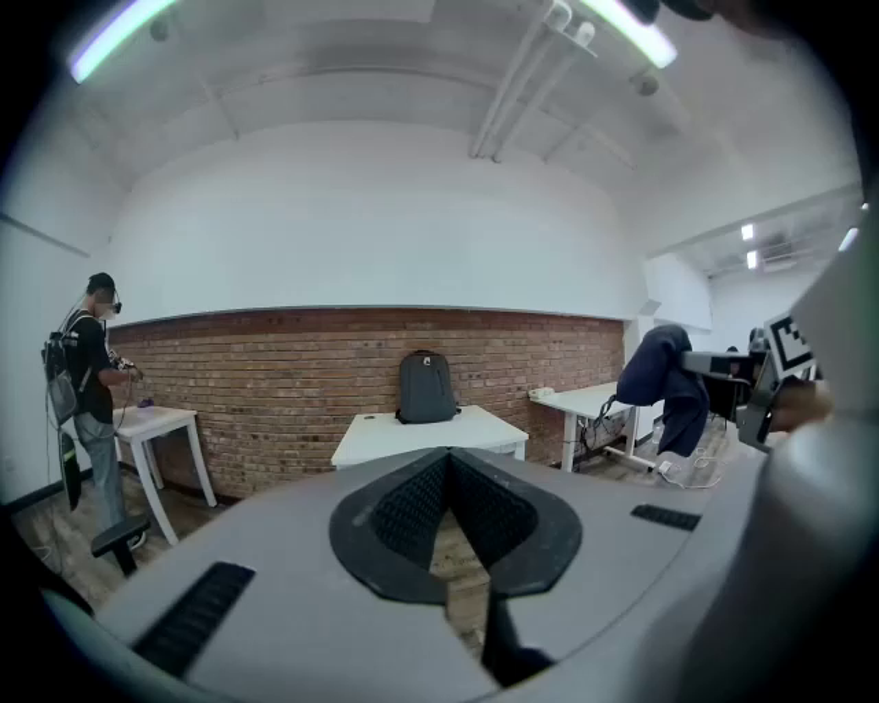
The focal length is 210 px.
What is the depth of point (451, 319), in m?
1.373
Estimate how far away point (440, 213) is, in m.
1.204
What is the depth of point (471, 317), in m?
1.408
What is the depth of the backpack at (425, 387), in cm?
112.0
